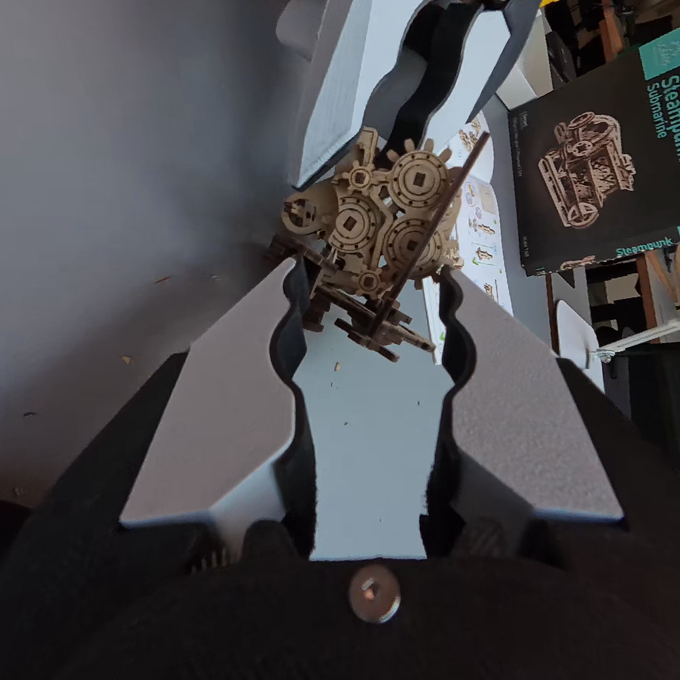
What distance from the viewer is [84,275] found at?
0.449 feet

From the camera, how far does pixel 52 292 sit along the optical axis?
13.1 cm

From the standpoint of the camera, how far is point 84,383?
0.442ft

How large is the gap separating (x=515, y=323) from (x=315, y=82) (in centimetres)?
9.5

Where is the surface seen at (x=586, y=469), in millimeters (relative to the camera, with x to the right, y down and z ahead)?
(40, 20, 67)

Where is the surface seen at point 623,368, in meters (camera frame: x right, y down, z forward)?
(0.885, 0.081, 1.237)

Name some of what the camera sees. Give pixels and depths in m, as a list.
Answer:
- black kit box [614,159]: 0.345 m

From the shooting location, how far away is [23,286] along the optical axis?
126mm

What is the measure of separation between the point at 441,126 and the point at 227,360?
0.410 ft

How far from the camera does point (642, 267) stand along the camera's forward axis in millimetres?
1499

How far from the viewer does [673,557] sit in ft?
0.18

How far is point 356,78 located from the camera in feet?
0.40

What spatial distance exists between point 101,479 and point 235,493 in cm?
2.2

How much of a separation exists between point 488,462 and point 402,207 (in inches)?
3.69

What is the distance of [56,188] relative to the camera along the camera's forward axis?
133 millimetres
